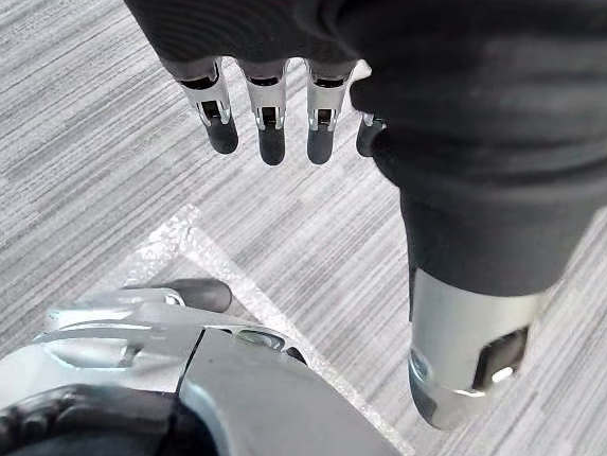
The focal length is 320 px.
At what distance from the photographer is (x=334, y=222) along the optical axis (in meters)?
0.61

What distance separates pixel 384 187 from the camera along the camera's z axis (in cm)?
64.6

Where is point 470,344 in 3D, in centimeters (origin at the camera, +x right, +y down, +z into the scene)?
(3.8, 2.6, 7.1)

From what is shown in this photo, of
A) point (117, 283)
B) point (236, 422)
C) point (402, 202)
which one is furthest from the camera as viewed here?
point (117, 283)

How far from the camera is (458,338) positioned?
71 millimetres

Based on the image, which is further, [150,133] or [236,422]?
[150,133]

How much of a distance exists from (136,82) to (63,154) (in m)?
0.17

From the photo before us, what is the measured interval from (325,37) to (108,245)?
55.4 centimetres

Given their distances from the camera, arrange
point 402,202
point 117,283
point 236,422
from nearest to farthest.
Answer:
point 402,202 < point 236,422 < point 117,283

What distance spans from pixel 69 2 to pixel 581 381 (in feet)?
4.04

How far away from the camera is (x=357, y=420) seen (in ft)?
0.38

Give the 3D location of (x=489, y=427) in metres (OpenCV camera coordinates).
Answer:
(0.354, 0.379, 0.591)

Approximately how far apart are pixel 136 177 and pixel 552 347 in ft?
2.83

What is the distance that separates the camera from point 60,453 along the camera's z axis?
0.321 feet

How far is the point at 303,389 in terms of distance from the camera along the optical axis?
12.3 cm

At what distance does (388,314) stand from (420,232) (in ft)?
1.91

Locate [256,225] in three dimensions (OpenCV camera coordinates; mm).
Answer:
(-83, -4, 573)

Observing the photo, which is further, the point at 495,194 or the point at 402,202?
the point at 402,202

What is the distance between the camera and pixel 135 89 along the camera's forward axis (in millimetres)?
569

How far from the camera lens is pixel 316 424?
106mm

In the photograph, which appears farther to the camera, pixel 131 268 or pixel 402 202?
pixel 131 268

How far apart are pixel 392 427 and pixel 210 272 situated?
1.461 ft

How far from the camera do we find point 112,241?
522 millimetres
